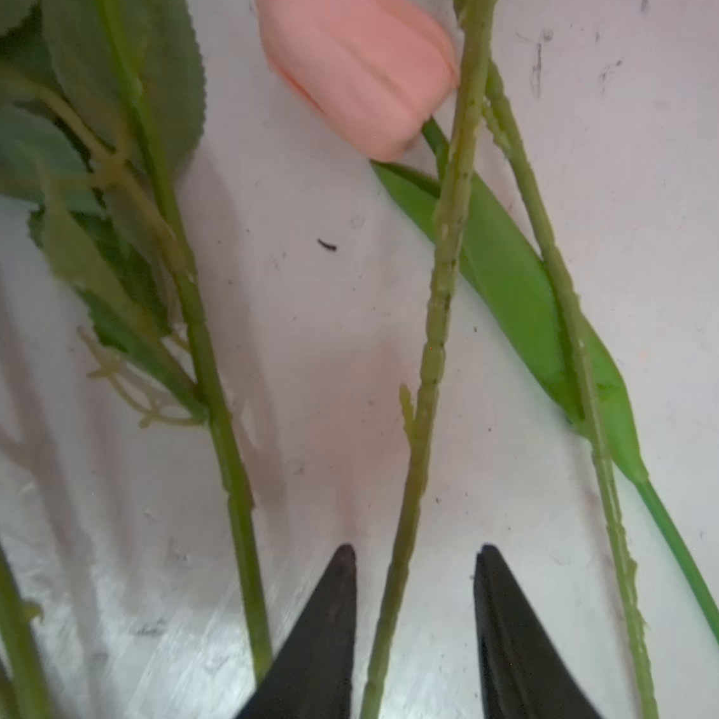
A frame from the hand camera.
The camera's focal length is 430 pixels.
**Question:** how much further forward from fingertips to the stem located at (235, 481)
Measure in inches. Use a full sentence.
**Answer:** Along where the gripper points, the separation between its tips and the stem located at (235, 481) is 0.7in.

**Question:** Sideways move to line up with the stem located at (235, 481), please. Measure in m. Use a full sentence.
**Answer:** With respect to the gripper tips, the lateral displacement of the stem located at (235, 481) is 0.043m to the left.

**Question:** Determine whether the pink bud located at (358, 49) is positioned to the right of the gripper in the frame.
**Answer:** No.

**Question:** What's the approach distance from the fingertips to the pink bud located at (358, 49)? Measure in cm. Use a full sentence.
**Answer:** The approach-axis offset between the TCP and the pink bud located at (358, 49) is 4.7cm.

